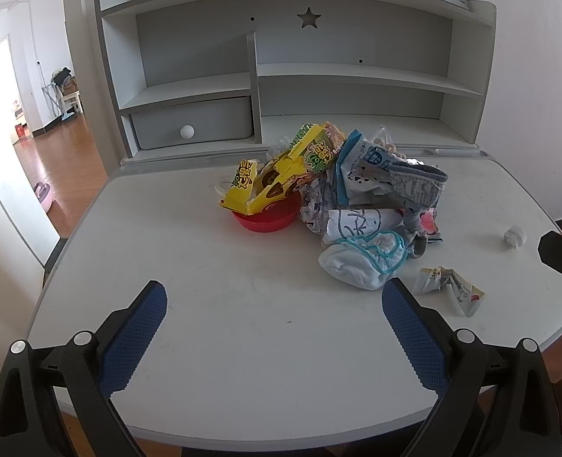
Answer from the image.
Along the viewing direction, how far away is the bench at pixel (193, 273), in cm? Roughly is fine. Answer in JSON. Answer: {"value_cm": 26}
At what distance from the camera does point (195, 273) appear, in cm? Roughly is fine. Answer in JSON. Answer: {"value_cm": 26}
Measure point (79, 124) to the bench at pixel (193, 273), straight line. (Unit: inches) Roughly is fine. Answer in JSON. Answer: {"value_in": 163}
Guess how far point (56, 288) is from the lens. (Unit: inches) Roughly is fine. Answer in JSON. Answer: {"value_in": 9}
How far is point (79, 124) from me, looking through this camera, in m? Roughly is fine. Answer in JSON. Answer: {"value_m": 2.85}
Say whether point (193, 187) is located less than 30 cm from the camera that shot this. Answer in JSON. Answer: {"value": false}
